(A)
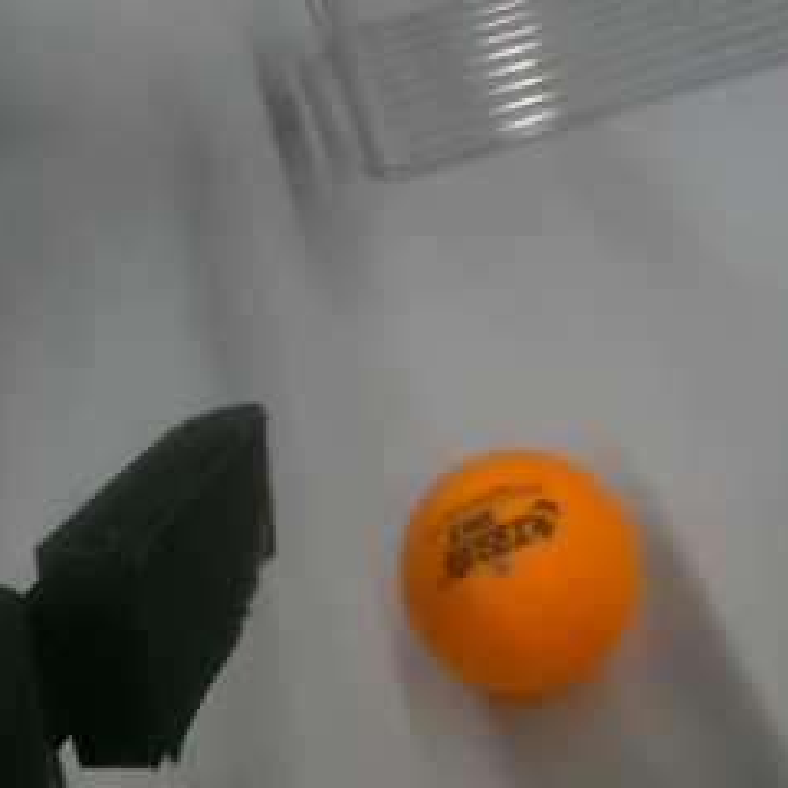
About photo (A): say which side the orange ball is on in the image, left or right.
right
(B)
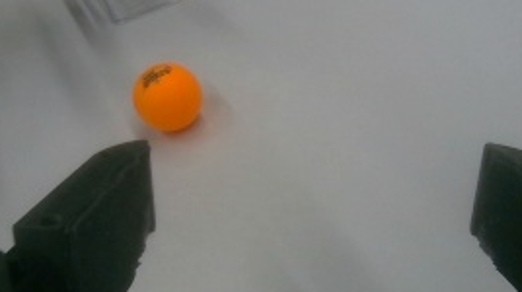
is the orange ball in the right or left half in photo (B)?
left
